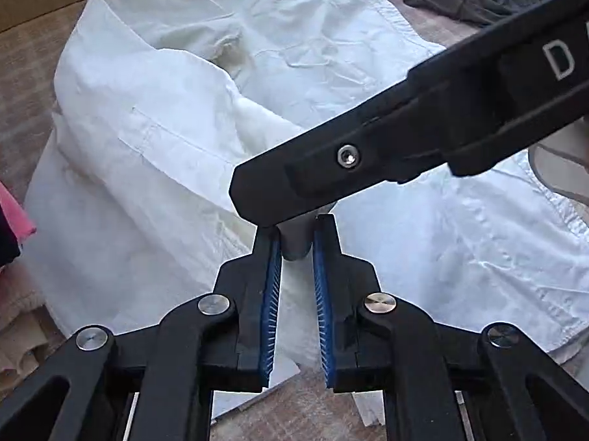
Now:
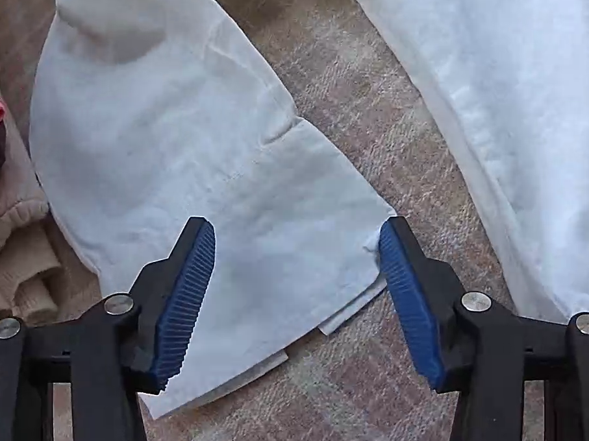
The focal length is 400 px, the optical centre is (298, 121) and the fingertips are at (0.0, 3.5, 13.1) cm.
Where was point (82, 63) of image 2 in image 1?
[74, 191]
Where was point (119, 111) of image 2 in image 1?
[106, 243]
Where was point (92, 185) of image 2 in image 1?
[80, 290]
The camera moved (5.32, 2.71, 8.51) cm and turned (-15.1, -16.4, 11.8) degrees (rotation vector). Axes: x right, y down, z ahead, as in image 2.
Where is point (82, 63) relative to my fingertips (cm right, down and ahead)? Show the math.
Same point in image 1: (74, 191)
Lens distortion: large, but it has little effect on this depth
Corrected for the turn = (74, 191) rotated by (15.1, 16.4, -11.8) degrees = (216, 111)
Disparity in x = 216 − 82 = 134 px
Pixels from centre = 216 − 298 = -82 px
Depth = (focal length × move right − pixels from centre × move ahead) / disparity = (400 × 5.32 − (-82) × 8.51) / 134 = (2128 − (-697.82)) / 134 = 2825.82 / 134 = 21.1 cm
Right of the camera ≈ -12.8 cm
Down from the camera ≈ -3.5 cm
Offset = (right, down, depth) − fingertips = (-12.8, -3.5, 21.1) − (0.0, 3.5, 13.1) = (-12.8, -7.0, 8.0) cm
Would closing now pinch that exact spot? no
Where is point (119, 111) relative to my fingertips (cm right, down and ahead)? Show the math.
Same point in image 1: (106, 243)
Lens distortion: large, but it has little effect on this depth
Corrected for the turn = (106, 243) rotated by (15.1, 16.4, -11.8) degrees = (253, 150)
Disparity in x = 253 − 119 = 134 px
Pixels from centre = 253 − 298 = -45 px
Depth = (focal length × move right − pixels from centre × move ahead) / disparity = (400 × 5.32 − (-45) × 8.51) / 134 = (2128 − (-382.95)) / 134 = 2510.95 / 134 = 18.7 cm
Right of the camera ≈ -9.0 cm
Down from the camera ≈ -0.5 cm
Offset = (right, down, depth) − fingertips = (-9.0, -0.5, 18.7) − (0.0, 3.5, 13.1) = (-9.0, -4.0, 5.6) cm
Would closing now pinch that exact spot? no
